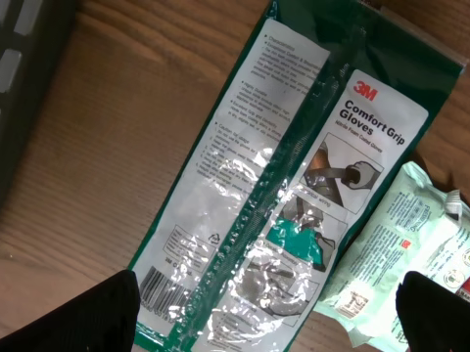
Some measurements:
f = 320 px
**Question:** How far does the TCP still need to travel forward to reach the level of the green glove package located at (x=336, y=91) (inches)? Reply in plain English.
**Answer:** Estimated 5.7 inches.

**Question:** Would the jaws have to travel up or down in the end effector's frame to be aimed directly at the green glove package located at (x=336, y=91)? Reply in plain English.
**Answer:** To aim directly at the green glove package located at (x=336, y=91), the end effector must shift, in its own frame, up.

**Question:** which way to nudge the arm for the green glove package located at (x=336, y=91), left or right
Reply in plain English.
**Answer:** For the green glove package located at (x=336, y=91), it's right.

